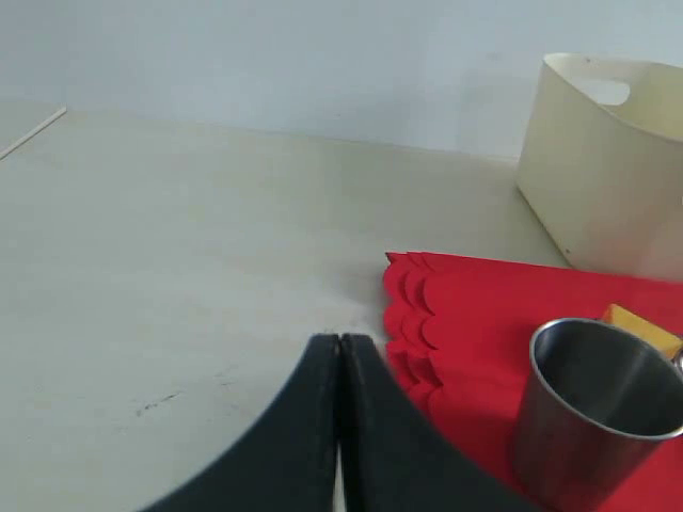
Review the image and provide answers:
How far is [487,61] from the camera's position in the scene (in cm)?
61.1

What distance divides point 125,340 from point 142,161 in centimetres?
27.5

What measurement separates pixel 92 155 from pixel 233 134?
0.162 m

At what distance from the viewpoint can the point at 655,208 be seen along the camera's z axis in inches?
15.41

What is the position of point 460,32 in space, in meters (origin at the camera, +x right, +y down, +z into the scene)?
(0.136, -0.225, 0.595)

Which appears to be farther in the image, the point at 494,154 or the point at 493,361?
the point at 494,154

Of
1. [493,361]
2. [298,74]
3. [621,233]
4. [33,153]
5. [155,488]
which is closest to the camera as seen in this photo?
[155,488]

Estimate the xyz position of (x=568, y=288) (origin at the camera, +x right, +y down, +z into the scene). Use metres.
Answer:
(0.175, 0.043, 0.406)

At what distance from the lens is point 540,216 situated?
529 mm

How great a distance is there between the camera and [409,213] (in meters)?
0.529

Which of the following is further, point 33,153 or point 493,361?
point 33,153

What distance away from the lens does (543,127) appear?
0.521 m

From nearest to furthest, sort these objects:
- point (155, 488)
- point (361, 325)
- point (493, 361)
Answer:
1. point (155, 488)
2. point (493, 361)
3. point (361, 325)

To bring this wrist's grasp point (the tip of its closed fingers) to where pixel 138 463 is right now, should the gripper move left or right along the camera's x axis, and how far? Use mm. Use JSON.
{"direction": "left", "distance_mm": 107}

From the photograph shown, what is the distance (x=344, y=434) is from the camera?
0.100m

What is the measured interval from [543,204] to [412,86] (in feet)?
0.710

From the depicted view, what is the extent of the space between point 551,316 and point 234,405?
23.1cm

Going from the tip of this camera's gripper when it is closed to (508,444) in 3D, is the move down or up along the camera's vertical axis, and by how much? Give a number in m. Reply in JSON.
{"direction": "down", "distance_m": 0.080}

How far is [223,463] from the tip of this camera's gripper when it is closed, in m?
0.054

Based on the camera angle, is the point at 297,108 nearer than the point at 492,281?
No

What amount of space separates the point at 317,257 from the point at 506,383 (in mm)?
188

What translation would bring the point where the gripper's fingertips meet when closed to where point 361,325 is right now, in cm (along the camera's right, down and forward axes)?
(1.4, 3.6, 26.0)

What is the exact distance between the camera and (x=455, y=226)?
0.516 m

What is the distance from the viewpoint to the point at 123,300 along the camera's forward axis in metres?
0.381

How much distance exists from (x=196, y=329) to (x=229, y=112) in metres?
0.375

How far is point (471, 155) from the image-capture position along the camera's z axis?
670mm

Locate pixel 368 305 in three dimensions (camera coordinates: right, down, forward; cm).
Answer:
(2.2, 5.6, 40.0)
